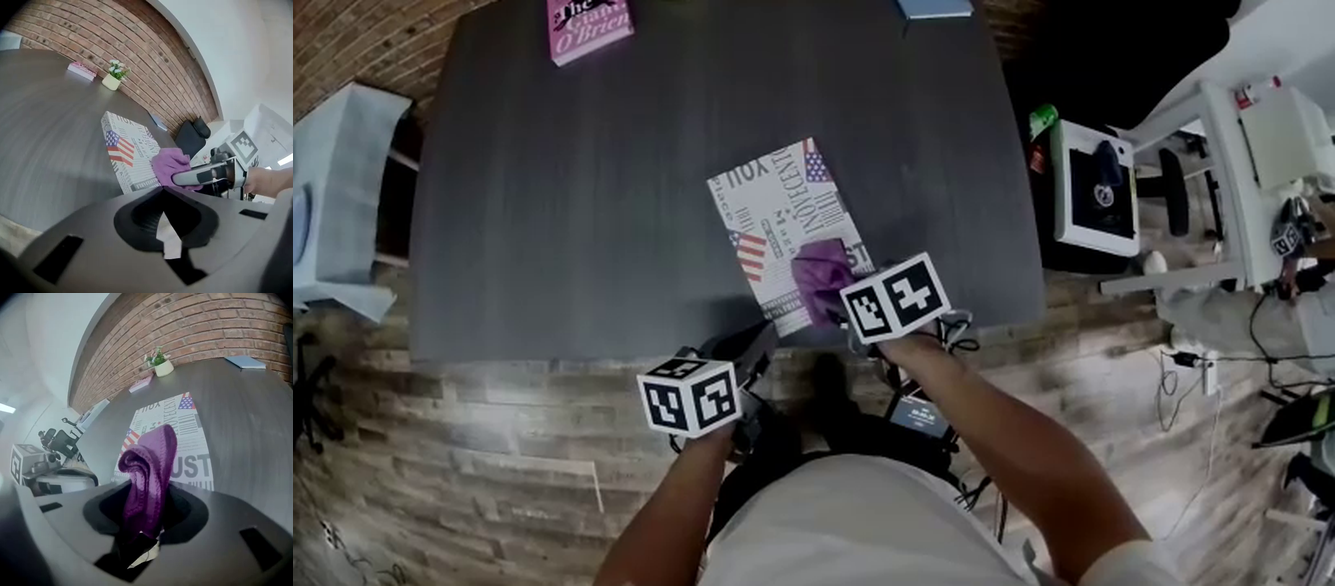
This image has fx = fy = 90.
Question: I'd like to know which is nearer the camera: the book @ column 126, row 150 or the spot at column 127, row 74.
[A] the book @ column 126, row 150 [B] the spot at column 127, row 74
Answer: A

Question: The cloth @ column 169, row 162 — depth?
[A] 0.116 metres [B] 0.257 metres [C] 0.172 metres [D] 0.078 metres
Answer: C

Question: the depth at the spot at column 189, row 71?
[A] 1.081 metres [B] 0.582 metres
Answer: B

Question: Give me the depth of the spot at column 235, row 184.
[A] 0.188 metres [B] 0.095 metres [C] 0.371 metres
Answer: B

